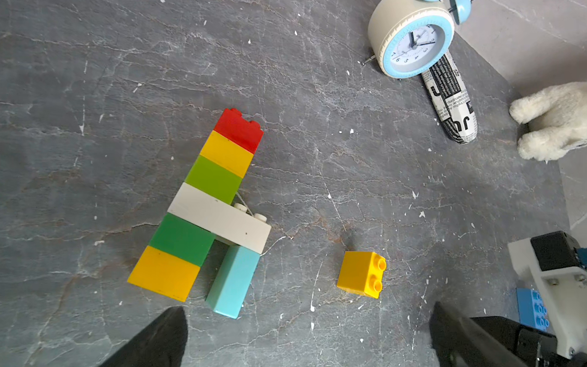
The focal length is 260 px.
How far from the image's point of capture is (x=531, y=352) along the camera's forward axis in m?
0.180

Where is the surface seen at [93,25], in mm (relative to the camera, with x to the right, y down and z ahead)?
(-140, -105, 188)

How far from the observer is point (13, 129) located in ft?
0.521

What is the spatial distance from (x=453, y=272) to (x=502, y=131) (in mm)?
320

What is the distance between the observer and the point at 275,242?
21.6 cm

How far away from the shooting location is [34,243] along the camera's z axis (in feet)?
0.503

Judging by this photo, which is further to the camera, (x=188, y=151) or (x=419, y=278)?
(x=419, y=278)

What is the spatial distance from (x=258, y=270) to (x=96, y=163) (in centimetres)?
12.9

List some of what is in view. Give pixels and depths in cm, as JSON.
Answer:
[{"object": "loose yellow brick", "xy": [360, 274], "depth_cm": 21.2}]

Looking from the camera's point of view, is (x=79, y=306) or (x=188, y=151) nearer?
(x=79, y=306)

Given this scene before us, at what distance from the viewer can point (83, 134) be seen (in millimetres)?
173

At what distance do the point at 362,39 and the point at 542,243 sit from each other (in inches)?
11.11

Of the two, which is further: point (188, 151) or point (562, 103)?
point (562, 103)

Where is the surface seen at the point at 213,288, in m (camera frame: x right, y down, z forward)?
(-0.054, 0.066, 0.179)

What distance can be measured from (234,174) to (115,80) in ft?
0.344

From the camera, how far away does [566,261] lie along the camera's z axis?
20.2cm

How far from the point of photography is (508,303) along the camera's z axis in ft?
1.161

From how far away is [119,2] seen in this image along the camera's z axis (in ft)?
0.652
